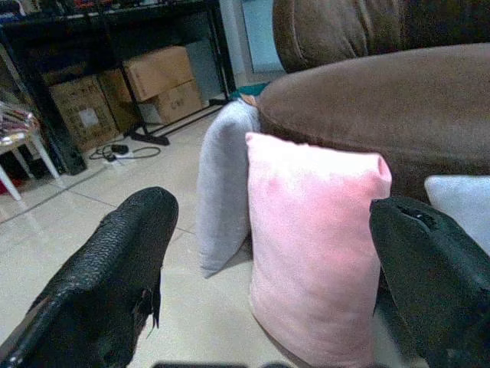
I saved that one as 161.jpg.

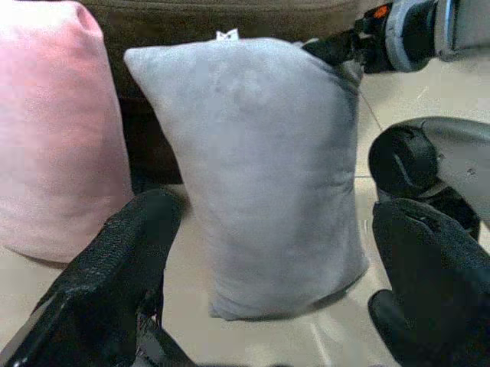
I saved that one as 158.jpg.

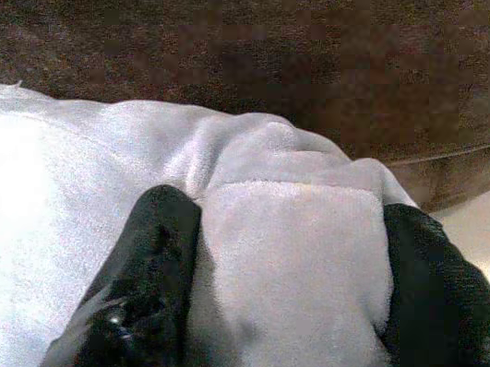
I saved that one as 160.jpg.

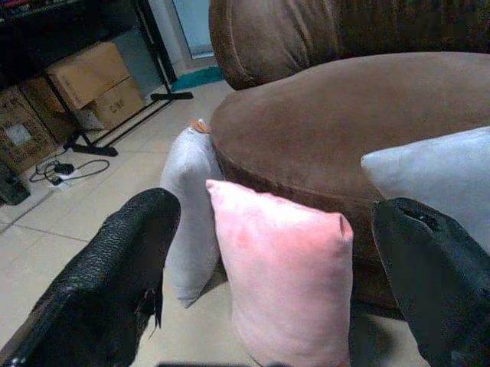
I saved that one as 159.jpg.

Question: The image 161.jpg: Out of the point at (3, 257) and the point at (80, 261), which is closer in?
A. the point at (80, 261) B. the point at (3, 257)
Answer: A

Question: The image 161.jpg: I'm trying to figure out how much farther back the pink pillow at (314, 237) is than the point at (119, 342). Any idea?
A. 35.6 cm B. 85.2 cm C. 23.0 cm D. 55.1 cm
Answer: A

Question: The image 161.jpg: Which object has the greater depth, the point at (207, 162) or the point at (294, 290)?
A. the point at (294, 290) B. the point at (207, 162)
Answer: B

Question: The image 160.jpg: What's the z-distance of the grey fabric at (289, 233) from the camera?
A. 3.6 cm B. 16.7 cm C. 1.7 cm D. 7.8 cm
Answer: D

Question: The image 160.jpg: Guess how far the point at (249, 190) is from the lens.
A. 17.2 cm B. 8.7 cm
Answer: B

